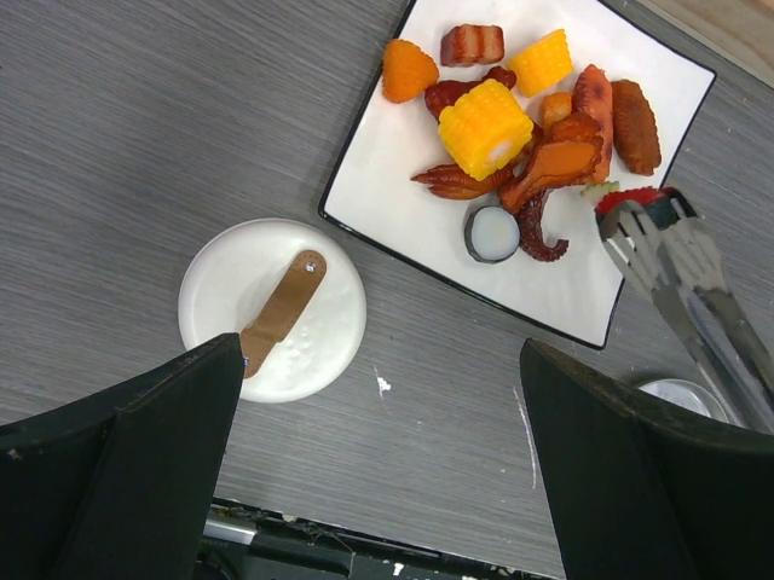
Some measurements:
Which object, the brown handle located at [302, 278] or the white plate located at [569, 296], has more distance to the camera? the white plate
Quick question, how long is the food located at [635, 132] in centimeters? 6.3 cm
